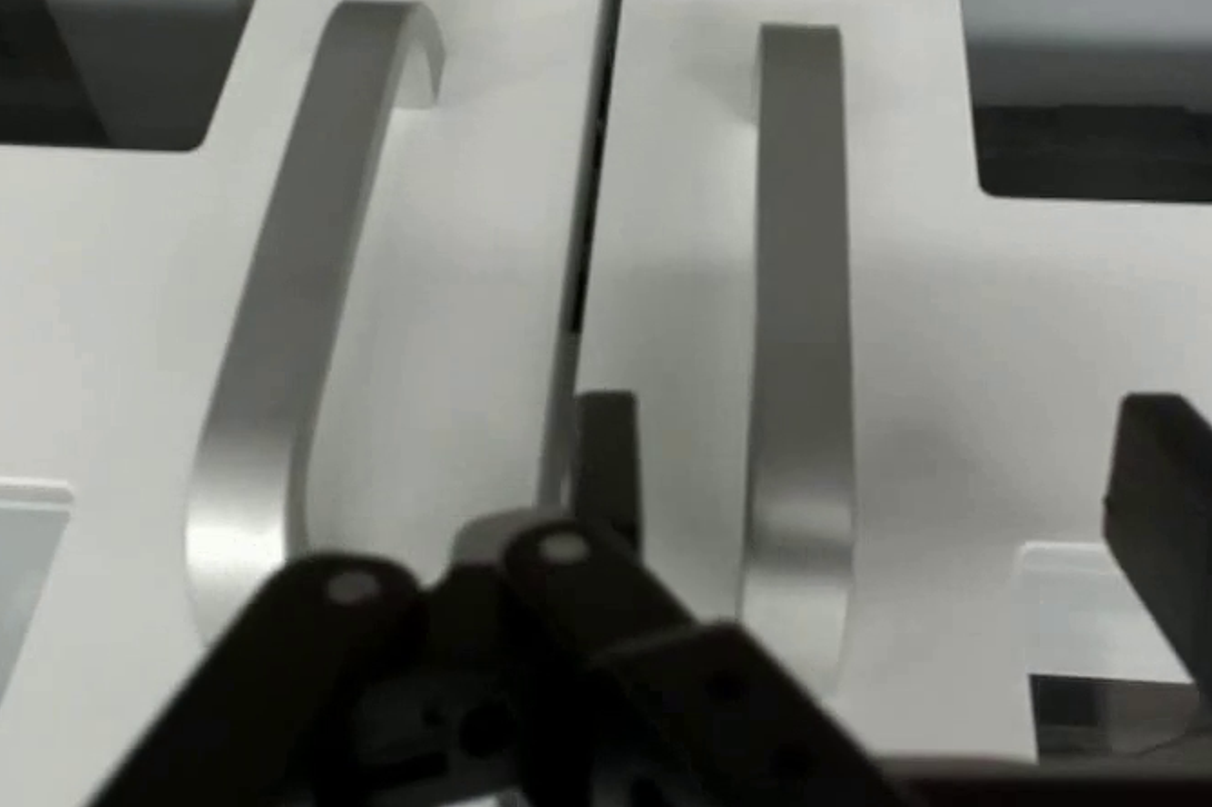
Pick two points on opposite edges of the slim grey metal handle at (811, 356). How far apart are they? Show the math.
Physical size ~ 1.3 cm
Opposite edges: (754, 354), (852, 358)
Size in the image = sqrt((852 - 754)**2 + (358 - 354)**2) = 98 px
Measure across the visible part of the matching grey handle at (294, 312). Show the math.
Physical size ~ 1.5 cm
Opposite edges: (239, 300), (340, 322)
Size in the image = sqrt((340 - 239)**2 + (322 - 300)**2) = 103 px
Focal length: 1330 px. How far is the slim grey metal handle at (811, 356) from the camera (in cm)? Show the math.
Distance = focal length * physical size / size in the image = 1330 * 1.3 / 98 = 17.6 cm
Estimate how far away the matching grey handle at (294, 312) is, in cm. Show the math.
Distance = focal length * physical size / size in the image = 1330 * 1.5 / 103 = 19.4 cm
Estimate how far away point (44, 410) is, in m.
0.195
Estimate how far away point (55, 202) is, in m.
0.218
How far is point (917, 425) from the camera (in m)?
0.191
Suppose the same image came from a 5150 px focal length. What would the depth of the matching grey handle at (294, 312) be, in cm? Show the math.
Distance = focal length * physical size / size in the image = 5150 * 1.5 / 103 = 75.0 cm
